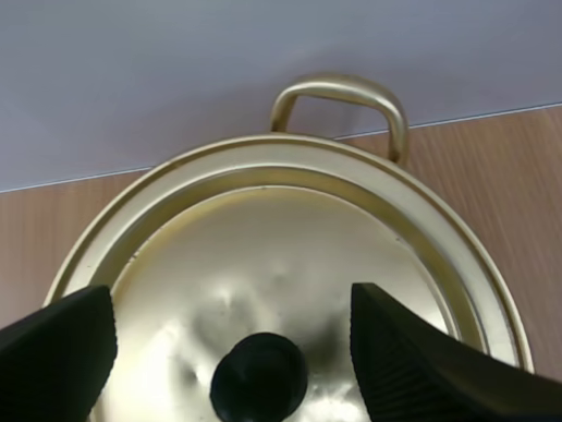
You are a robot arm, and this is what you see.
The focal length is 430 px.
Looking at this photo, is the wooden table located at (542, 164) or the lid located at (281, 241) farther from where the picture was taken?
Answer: wooden table
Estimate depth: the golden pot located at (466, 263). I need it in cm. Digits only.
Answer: 14.5
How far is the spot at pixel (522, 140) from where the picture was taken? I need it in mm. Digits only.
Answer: 227
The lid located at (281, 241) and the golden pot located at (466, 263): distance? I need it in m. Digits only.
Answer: 0.065
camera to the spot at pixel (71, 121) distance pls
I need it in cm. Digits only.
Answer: 18.7
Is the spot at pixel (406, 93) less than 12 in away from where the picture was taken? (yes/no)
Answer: yes
